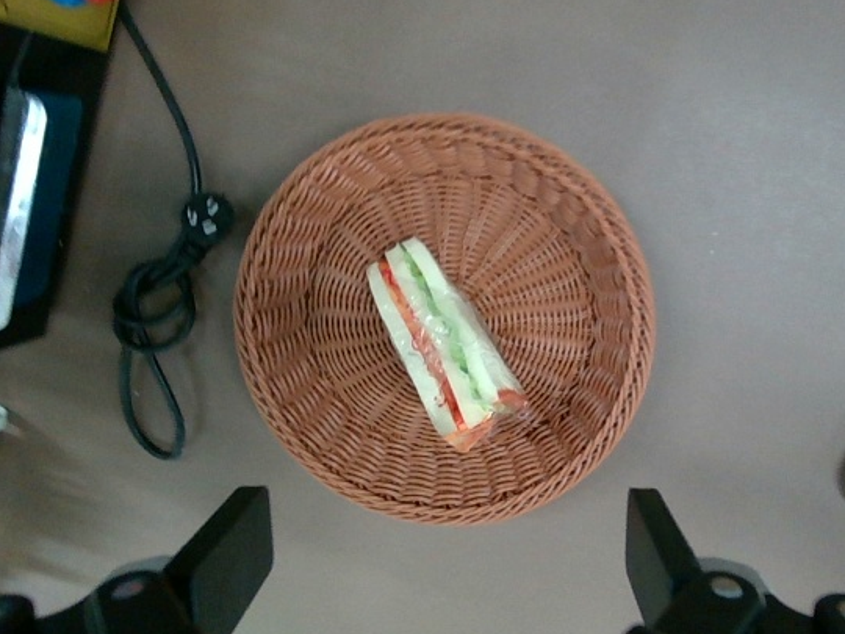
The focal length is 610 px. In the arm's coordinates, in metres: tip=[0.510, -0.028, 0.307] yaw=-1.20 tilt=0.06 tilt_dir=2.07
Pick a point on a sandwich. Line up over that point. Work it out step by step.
Sandwich: at (460, 376)
Where the gripper would land: (502, 305)
Error right in the picture ≈ -0.021 m
Error up in the picture ≈ -0.027 m
Picture right, in the arm's axes = (cos(yaw), sin(yaw)) = (cos(-1.20), sin(-1.20)) = (0.362, -0.932)
Picture up, in the arm's axes = (-sin(yaw), cos(yaw)) = (0.932, 0.362)
Move = error right × picture right + error up × picture up = -0.021 × (0.362, -0.932) + (-0.027) × (0.932, 0.362) = (-0.033, 0.010) m
New position = tip + move = (0.510, -0.028) + (-0.033, 0.010) = (0.477, -0.018) m
Distance to move = √((-0.033)² + 0.010²) = 0.034 m
Already lined up (within 0.02 m)? 0.034 ≥ 0.02, so no
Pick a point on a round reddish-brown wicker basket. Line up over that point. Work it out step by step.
Round reddish-brown wicker basket: at (523, 230)
Where the gripper would land: (502, 305)
Error right in the picture ≈ 0.016 m
Error up in the picture ≈ 0.055 m
Picture right, in the arm's axes = (cos(yaw), sin(yaw)) = (cos(-1.20), sin(-1.20)) = (0.362, -0.932)
Picture up, in the arm's axes = (-sin(yaw), cos(yaw)) = (0.932, 0.362)
Move = error right × picture right + error up × picture up = 0.016 × (0.362, -0.932) + 0.055 × (0.932, 0.362) = (0.057, 0.005) m
New position = tip + move = (0.510, -0.028) + (0.057, 0.005) = (0.567, -0.023) m
Distance to move = √(0.057² + 0.005²) = 0.057 m
Already lined up (within 0.02 m)? 0.057 ≥ 0.02, so no
